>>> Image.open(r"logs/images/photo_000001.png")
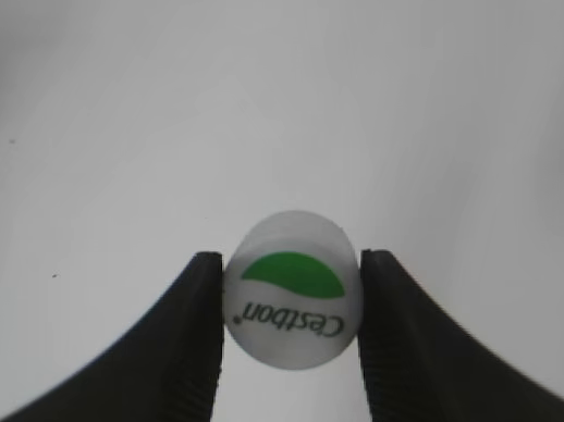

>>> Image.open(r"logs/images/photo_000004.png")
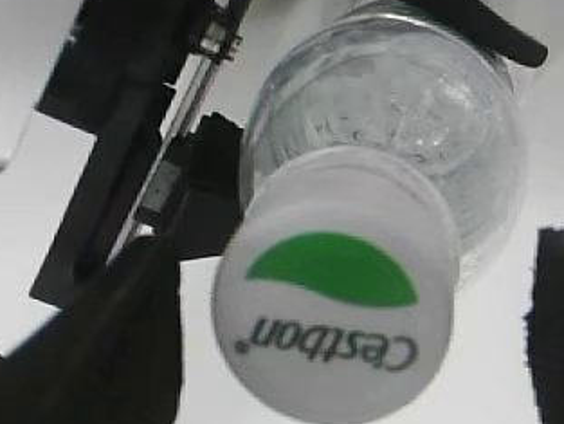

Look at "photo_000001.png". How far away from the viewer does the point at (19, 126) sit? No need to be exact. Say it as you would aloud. Thirty-two centimetres.
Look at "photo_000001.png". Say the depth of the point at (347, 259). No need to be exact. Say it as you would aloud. Eleven centimetres.
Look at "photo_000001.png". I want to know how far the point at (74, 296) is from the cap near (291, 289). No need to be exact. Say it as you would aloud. Twenty-five centimetres.
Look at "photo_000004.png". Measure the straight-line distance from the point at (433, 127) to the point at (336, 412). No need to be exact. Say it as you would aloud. Seven centimetres.
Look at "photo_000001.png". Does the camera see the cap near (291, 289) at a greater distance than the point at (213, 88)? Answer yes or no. No.
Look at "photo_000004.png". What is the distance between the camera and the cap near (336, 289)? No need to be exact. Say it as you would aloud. Eleven centimetres.
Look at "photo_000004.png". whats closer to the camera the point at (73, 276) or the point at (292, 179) The point at (292, 179).
